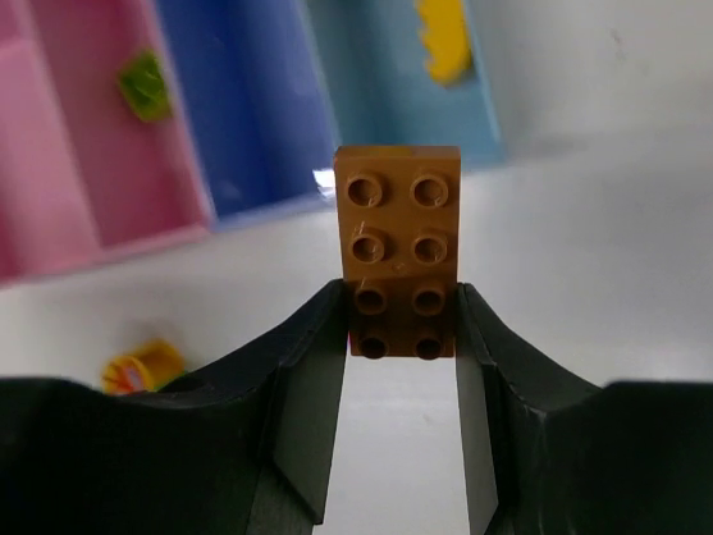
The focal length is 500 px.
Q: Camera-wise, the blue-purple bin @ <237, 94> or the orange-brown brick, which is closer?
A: the orange-brown brick
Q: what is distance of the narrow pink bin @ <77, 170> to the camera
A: 26.6 cm
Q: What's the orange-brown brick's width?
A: 3.1 cm
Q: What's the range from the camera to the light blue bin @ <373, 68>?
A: 29.1 cm
